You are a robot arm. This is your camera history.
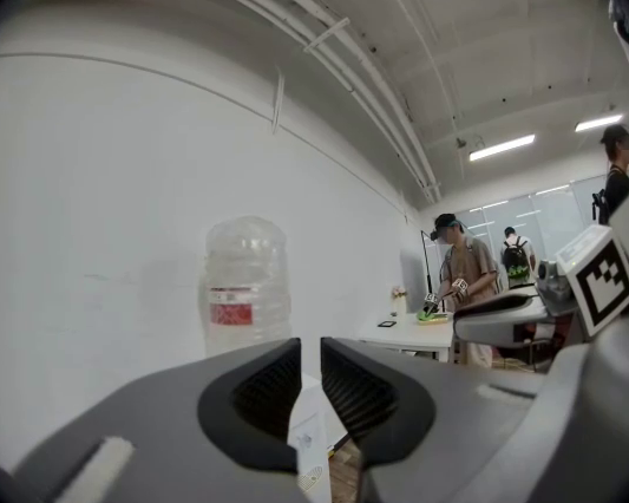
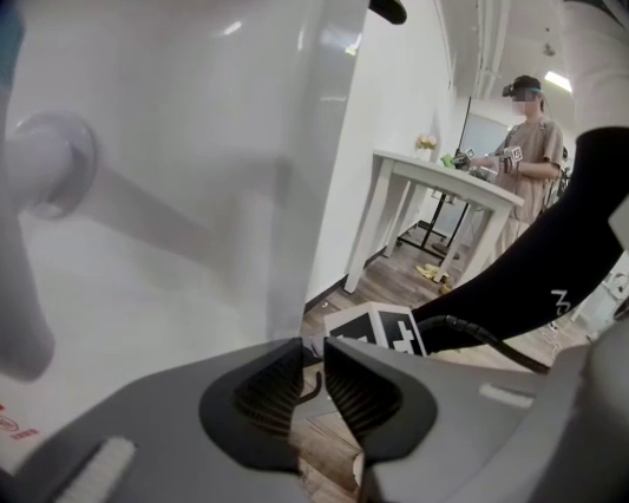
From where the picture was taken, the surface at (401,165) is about 24.7 inches away.
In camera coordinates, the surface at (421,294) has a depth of 43.2 inches.
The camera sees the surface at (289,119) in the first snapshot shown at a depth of 40.2 inches.
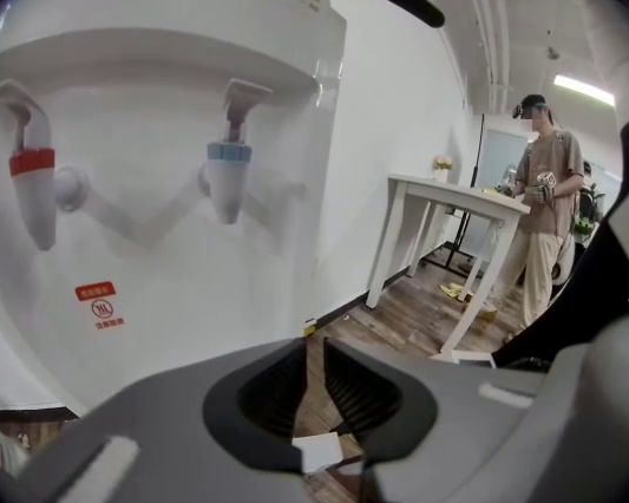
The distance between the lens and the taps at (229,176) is 3.4 inches.
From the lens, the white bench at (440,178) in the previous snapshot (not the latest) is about 21.7 inches away.
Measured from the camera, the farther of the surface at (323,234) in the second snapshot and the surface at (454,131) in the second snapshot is the surface at (454,131) in the second snapshot.
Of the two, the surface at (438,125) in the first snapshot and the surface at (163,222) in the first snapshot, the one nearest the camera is the surface at (163,222) in the first snapshot.
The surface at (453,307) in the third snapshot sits 42.2 inches from the camera.
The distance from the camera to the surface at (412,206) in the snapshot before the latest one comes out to 71.0 inches.
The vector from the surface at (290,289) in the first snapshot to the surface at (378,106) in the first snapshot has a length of 66.3 inches.
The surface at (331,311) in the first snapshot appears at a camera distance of 38.5 inches.
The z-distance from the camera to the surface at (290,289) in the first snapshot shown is 31.9 inches.
